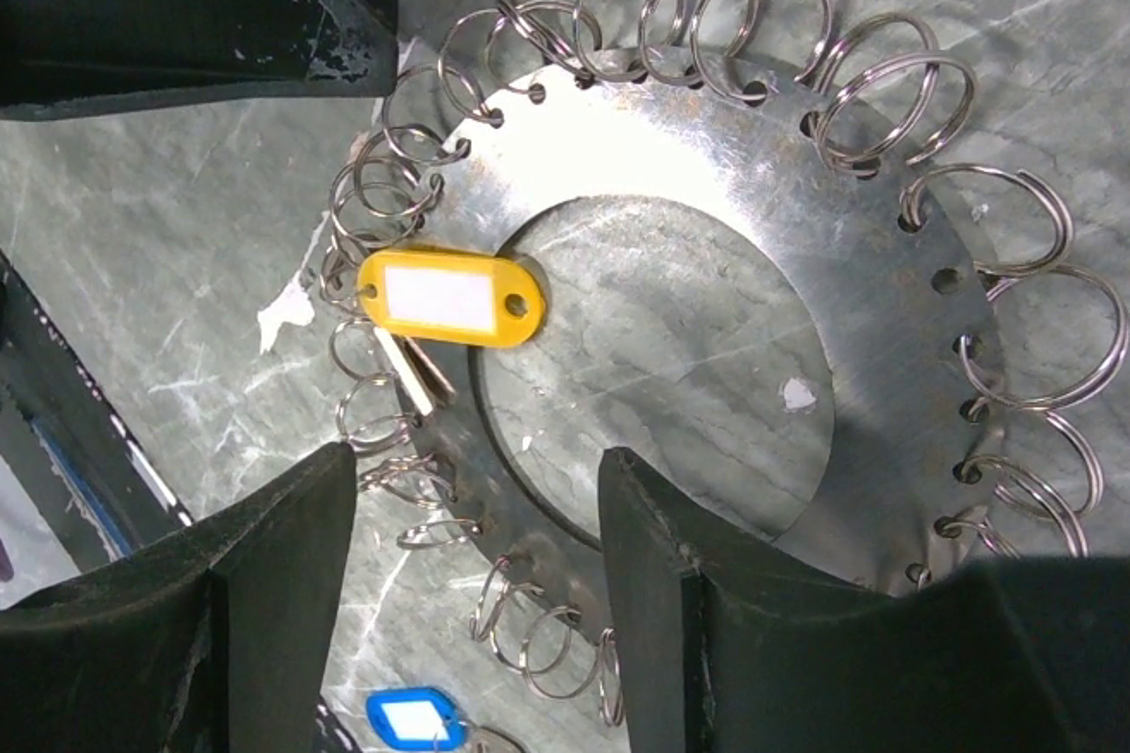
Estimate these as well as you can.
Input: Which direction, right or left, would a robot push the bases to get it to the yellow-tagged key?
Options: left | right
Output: left
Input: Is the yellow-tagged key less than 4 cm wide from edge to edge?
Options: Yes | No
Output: Yes
